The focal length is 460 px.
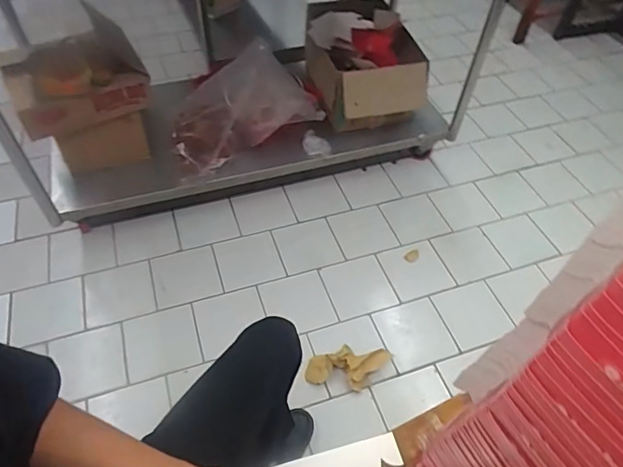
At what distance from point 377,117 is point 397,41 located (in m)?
0.25

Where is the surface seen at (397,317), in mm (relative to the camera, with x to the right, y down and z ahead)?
(248, 245, 1340)

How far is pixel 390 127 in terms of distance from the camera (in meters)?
1.55

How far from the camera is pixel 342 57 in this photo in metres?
1.55

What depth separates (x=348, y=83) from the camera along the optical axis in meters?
1.42

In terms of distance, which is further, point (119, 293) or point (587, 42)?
point (587, 42)

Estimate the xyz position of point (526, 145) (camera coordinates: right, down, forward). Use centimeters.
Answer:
(85.2, -34.9, 183.2)

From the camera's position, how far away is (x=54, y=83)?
1.19 metres

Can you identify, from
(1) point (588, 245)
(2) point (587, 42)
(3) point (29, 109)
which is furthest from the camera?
(2) point (587, 42)

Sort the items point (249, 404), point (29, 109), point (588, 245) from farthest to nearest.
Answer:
point (29, 109) → point (249, 404) → point (588, 245)

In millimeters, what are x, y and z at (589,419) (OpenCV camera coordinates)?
(221, 148, 368)

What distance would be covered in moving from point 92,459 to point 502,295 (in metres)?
1.29

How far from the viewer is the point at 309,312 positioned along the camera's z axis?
138.0cm

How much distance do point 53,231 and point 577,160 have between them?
6.234 ft

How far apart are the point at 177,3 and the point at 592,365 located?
2120mm

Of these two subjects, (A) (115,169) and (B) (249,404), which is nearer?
(B) (249,404)

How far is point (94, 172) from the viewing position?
4.648 ft

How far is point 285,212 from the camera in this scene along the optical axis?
1.54m

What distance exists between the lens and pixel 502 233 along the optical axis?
154.7 centimetres

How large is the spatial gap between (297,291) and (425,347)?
40.2 cm

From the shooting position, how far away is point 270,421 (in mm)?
761

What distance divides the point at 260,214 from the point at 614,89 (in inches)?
64.66

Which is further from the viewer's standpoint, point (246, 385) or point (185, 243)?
point (185, 243)
